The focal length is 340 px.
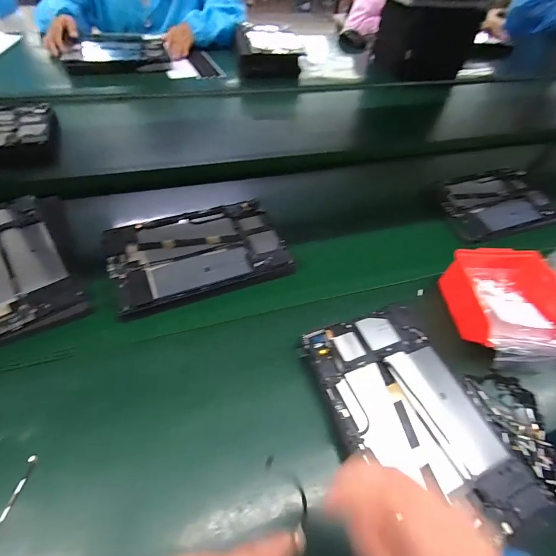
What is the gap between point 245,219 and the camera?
523 mm

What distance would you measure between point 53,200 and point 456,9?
102.2cm

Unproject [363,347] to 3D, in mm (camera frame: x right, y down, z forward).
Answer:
(102, 83, 399)

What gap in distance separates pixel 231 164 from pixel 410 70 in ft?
1.93

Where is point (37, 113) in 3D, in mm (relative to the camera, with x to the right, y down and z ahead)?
(-468, -320, 653)

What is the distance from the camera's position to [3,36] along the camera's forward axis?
894 mm

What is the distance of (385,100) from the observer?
3.174ft

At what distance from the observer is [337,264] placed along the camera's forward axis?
1.661 feet

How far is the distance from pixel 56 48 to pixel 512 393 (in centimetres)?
119.4

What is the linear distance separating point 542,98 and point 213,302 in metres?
1.69

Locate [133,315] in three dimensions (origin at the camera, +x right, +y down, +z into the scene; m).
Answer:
(-0.178, 0.046, 0.411)

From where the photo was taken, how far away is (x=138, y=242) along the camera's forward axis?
472 millimetres

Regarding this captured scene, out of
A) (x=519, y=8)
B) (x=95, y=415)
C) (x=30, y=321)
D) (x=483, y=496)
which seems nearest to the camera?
(x=483, y=496)

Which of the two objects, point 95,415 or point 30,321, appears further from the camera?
point 30,321

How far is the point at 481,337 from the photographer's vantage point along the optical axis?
405 mm

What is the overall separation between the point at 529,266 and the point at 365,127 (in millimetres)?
716

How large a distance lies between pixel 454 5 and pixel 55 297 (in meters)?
1.08

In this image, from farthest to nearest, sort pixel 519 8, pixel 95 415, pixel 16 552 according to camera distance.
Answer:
pixel 519 8 → pixel 95 415 → pixel 16 552

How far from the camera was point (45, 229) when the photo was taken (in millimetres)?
487

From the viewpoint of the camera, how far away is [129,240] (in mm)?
470

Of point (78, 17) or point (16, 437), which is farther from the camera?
point (78, 17)

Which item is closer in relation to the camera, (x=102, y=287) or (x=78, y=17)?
(x=102, y=287)

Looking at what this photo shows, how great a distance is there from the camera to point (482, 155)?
0.99 m
